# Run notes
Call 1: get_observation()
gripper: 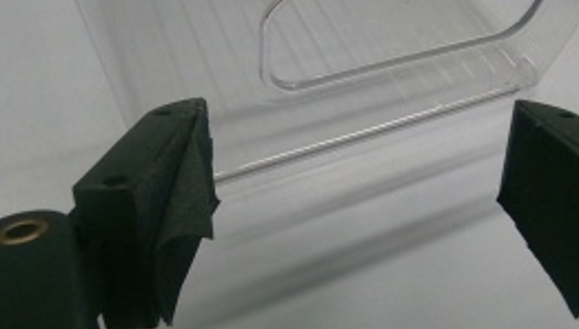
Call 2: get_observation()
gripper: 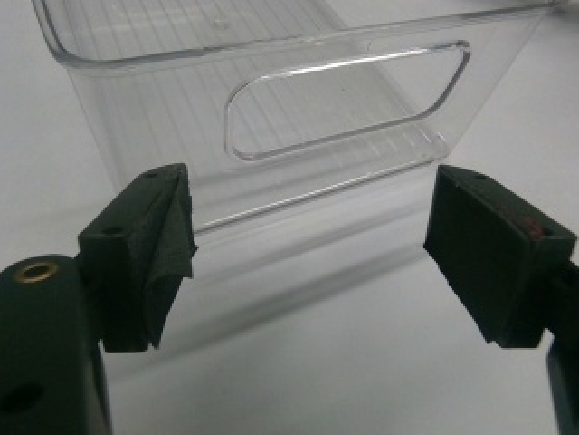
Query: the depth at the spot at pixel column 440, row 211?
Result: 3.9 in
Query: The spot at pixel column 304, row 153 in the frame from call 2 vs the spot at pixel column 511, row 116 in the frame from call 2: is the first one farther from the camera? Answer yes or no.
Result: no
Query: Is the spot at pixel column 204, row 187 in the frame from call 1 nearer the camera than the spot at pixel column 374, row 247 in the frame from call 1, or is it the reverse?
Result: the spot at pixel column 204, row 187 in the frame from call 1
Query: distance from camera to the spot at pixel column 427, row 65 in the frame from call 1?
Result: 7.0 in
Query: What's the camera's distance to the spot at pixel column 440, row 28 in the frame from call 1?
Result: 7.8 in
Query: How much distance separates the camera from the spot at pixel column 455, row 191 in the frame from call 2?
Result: 3.7 in
